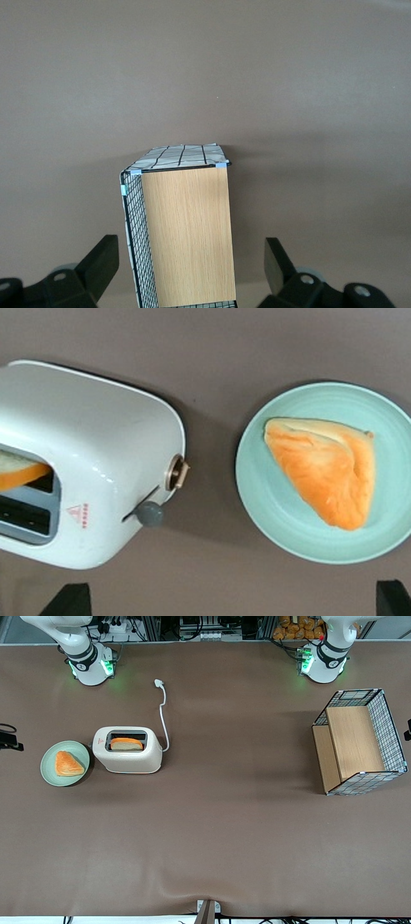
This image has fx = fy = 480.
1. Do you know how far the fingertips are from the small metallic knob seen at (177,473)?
35.8 centimetres
